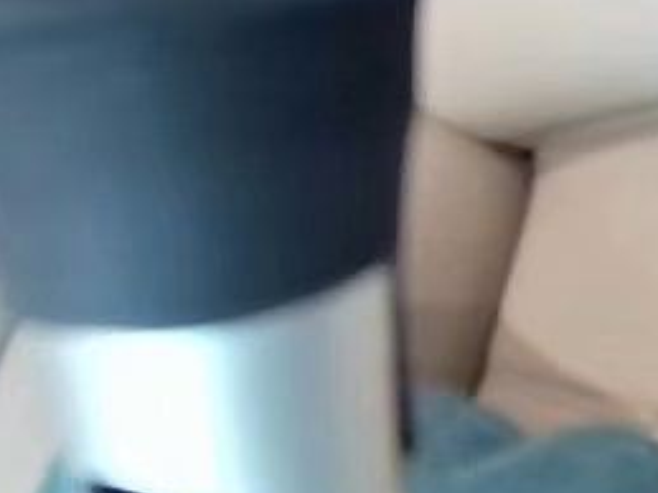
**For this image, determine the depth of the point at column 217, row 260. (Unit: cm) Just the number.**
6.2

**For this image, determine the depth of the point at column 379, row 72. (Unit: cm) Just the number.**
6.1

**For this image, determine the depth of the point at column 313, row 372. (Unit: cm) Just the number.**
6.8

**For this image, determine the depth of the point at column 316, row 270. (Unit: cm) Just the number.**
6.5

